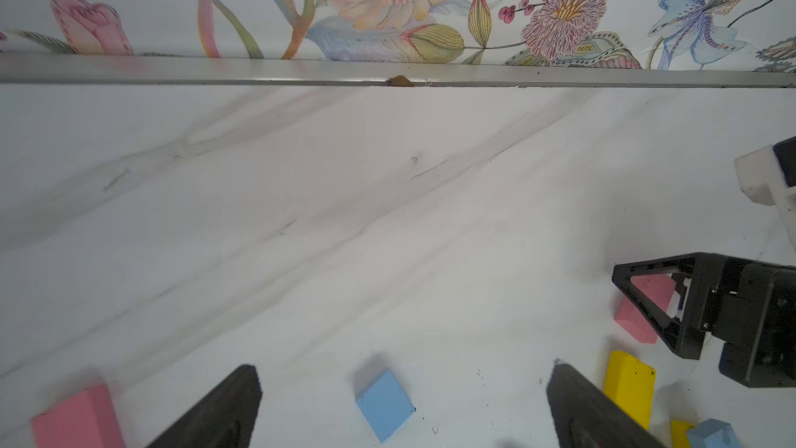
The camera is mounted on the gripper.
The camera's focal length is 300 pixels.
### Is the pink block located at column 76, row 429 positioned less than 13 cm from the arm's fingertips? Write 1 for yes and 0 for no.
0

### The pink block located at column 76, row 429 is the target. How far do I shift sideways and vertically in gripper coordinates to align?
Left: 18.8 cm, down: 9.4 cm.

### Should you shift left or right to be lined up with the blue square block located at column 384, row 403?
Left.

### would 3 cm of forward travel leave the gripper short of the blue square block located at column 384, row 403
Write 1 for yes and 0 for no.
1

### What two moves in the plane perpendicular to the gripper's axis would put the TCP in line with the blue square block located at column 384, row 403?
Left: 1.5 cm, down: 11.2 cm.

